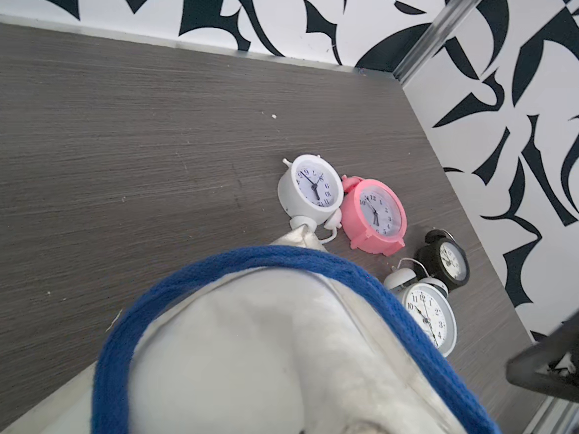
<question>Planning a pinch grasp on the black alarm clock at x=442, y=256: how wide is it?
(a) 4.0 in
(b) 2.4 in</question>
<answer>(a)</answer>
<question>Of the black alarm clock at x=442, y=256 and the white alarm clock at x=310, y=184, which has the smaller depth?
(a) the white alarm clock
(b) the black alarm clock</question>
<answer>(a)</answer>
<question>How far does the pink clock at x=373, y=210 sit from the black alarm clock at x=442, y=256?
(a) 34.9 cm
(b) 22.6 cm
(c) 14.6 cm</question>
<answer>(c)</answer>
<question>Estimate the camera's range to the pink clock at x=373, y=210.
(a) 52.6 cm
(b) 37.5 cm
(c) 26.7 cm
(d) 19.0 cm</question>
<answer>(a)</answer>
